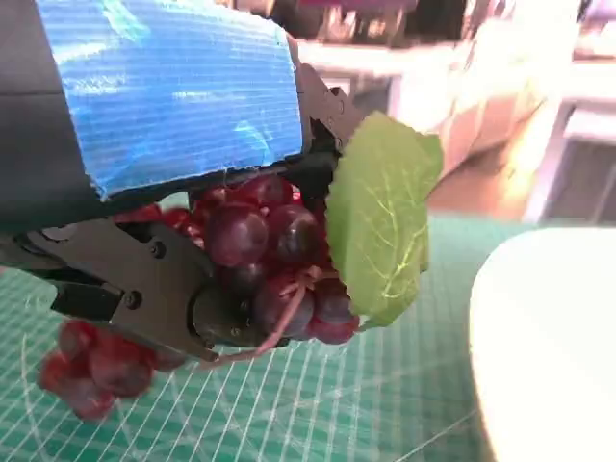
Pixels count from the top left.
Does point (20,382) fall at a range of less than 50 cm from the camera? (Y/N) Y
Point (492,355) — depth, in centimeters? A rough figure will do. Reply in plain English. It's 14 cm away.
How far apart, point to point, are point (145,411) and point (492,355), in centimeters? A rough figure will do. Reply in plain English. They're about 15 cm apart.
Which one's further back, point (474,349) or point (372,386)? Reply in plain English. Point (372,386) is the farther one.
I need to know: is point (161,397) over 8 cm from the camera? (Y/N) Y
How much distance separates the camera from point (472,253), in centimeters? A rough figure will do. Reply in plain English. 31 cm from the camera.
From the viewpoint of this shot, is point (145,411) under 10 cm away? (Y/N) N
